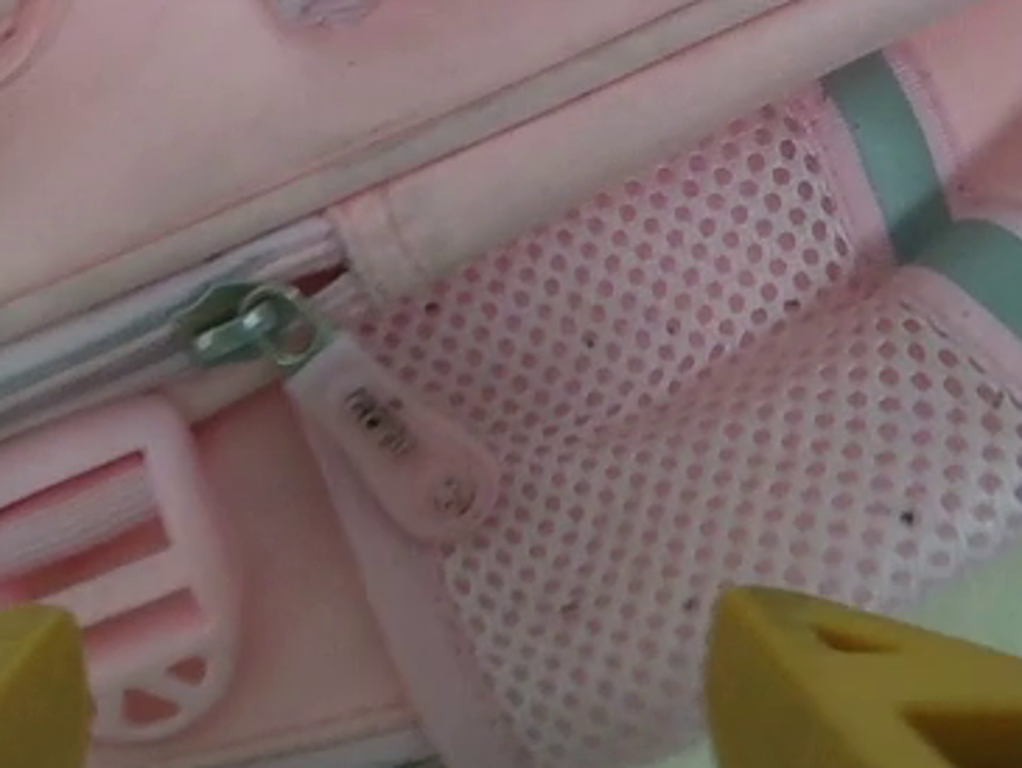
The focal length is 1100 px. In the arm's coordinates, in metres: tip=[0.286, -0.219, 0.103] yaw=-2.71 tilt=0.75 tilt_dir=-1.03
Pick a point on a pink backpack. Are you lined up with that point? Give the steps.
Pink backpack: pixel (334, 57)
Going straight down, the gripper lands at: (438, 636)
Error right in the image ~ -0.010 m
Error up in the image ~ 0.065 m
Image right, in the arm's axes = (cos(yaw), sin(yaw)) = (cos(-2.71), sin(-2.71)) = (-0.908, -0.418)
Image up, in the arm's axes = (-sin(yaw), cos(yaw)) = (0.418, -0.908)
Move = error right * image right + error up * image up = -0.010 * (-0.908, -0.418) + 0.065 * (0.418, -0.908) = (0.036, -0.055) m
Target = tip + move = (0.286, -0.219) + (0.036, -0.055) = (0.322, -0.274) m
Distance to move = sqrt(0.036**2 + (-0.055)**2) = 0.066 m
Lined up (within 0.02 m)? 0.066 >= 0.02, so no
